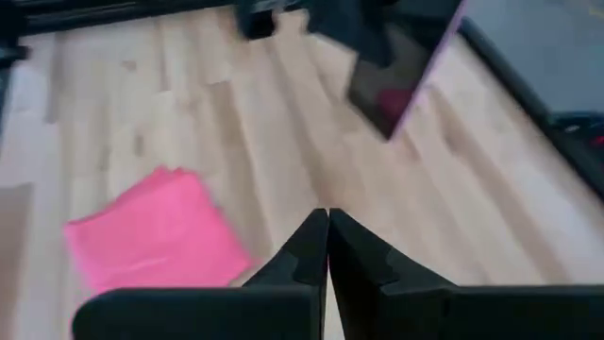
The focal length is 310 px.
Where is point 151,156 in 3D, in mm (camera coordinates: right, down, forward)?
(-195, -19, 401)

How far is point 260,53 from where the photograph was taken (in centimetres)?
50.3

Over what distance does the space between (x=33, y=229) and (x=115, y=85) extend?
0.751 ft

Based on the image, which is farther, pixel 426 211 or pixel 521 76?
pixel 521 76

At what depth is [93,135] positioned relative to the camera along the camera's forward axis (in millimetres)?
416

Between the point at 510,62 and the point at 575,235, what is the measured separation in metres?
0.28

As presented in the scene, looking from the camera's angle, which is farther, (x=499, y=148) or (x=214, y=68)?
(x=214, y=68)

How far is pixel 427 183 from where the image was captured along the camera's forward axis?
15.22 inches

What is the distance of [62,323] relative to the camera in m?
0.30

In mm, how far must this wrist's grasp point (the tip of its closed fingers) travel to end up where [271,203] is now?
265

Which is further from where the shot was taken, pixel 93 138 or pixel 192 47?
pixel 192 47

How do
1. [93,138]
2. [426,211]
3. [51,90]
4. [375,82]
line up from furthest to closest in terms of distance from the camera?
[51,90] → [93,138] → [426,211] → [375,82]

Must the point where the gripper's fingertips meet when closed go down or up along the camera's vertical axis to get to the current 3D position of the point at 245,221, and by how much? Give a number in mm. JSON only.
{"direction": "down", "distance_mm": 41}

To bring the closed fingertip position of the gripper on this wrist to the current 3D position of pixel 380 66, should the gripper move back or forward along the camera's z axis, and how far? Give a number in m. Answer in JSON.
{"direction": "forward", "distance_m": 0.136}

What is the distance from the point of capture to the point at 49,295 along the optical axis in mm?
313

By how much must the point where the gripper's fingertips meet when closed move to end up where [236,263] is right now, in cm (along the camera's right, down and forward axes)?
(-7.9, 8.2, 22.3)

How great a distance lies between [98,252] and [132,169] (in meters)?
0.11

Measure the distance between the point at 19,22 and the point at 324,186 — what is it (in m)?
0.57

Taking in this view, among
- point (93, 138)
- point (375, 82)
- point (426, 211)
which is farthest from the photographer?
point (93, 138)

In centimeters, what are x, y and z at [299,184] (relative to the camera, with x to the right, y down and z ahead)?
(0.1, 1.8, 38.3)

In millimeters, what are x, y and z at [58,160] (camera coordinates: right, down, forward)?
(-315, -14, 395)

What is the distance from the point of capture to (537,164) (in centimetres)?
40.4

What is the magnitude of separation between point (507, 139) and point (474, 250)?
182 mm

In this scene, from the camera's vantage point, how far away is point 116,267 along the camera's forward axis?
0.33 metres

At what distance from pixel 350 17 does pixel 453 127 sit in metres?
0.28

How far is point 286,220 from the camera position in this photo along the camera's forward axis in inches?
14.13

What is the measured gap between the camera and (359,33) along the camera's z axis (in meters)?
0.24
